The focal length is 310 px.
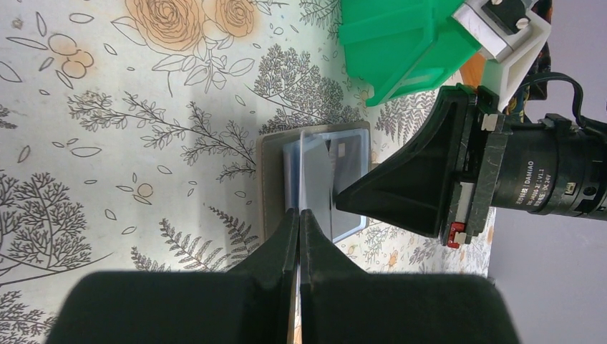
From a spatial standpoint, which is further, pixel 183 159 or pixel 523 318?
pixel 523 318

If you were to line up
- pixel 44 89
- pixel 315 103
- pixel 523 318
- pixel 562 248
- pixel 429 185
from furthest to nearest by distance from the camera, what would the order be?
pixel 523 318 > pixel 562 248 > pixel 315 103 > pixel 429 185 > pixel 44 89

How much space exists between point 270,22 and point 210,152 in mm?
95

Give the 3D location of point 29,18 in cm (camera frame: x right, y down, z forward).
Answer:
(-10.9, -6.2, 12.1)

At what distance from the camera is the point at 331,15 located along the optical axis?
0.791ft

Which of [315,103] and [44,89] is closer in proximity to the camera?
[44,89]

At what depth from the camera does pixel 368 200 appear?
0.240 meters

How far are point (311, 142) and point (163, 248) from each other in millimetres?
118

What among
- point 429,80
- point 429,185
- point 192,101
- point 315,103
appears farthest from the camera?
point 429,80

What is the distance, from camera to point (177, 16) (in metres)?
0.160

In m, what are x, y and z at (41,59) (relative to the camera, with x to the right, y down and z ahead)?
(-0.108, -0.047, 0.124)

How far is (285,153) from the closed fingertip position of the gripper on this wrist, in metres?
0.079

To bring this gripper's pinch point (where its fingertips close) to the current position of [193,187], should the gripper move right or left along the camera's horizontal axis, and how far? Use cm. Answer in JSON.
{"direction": "left", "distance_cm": 6.2}

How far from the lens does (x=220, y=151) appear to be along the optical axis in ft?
0.613

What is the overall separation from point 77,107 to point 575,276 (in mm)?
864

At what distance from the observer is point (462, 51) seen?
0.929 ft

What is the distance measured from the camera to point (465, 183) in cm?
18.9

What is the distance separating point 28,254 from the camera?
12.9cm

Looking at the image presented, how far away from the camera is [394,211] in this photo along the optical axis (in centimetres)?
23.5

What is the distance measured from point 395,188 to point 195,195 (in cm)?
13.8

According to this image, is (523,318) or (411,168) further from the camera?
(523,318)

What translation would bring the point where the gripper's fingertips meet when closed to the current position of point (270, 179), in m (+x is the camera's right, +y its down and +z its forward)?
(-0.022, -0.016, 0.066)

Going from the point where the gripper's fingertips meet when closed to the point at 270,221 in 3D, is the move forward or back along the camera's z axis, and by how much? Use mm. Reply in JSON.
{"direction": "forward", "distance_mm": 71}

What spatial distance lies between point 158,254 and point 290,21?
172mm

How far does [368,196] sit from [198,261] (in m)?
0.130

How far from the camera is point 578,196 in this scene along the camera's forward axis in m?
0.179

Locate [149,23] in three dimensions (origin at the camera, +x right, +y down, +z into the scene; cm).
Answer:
(-7.7, -7.5, 15.1)
